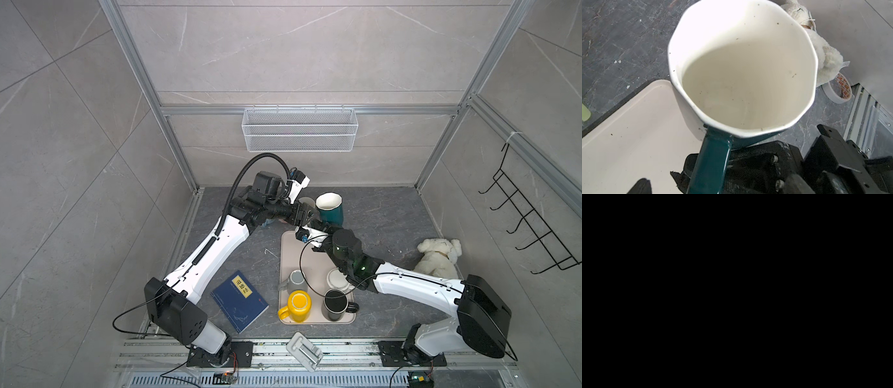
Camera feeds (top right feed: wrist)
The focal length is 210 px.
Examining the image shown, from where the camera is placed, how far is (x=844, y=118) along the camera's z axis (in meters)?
0.639

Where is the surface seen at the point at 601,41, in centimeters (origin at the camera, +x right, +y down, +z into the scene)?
(-26.6, -10.2, 38.9)

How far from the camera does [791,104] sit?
0.428 ft

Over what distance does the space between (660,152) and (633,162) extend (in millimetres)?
45

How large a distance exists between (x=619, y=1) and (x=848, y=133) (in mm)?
653

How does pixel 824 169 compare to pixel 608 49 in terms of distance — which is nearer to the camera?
pixel 824 169

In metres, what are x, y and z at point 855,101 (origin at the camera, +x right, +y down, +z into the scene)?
(0.351, 0.008, 0.688)

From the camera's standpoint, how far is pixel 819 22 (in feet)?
2.220

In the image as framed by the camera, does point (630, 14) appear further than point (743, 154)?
Yes

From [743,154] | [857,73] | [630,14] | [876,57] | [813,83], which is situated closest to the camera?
[813,83]

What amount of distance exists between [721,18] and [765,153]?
0.096 metres

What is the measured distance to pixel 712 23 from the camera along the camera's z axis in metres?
0.135

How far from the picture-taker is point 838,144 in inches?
5.86

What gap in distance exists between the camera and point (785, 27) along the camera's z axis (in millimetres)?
133

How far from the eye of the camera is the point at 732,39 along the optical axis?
0.150m

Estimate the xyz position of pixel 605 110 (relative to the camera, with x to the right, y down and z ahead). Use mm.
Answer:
(-228, 21, 357)

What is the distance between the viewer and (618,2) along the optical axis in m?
0.430

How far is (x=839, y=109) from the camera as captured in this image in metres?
0.645

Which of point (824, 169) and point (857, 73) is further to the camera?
point (857, 73)

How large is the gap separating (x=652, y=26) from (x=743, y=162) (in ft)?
1.297

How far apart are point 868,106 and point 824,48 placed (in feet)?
0.961

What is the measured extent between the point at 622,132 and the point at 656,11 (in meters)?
0.267

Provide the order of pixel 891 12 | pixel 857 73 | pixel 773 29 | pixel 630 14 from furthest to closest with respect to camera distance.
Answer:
pixel 857 73, pixel 891 12, pixel 630 14, pixel 773 29
